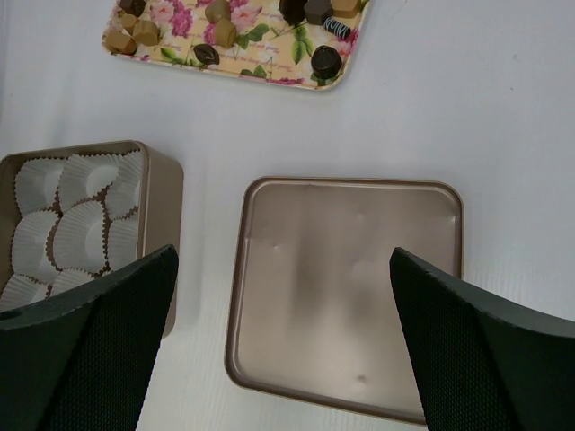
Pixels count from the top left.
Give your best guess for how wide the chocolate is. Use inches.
1.1 in.
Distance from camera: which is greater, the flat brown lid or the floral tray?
The floral tray.
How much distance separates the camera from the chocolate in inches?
12.6 in.
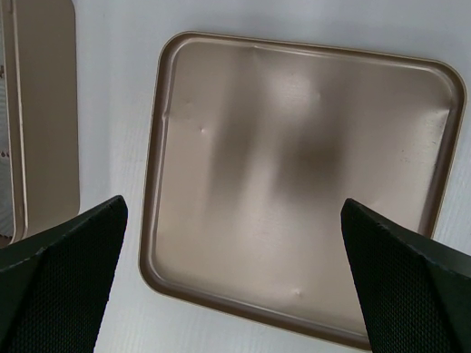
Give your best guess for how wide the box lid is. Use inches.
7.5 in.
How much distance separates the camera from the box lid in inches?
9.0 in.
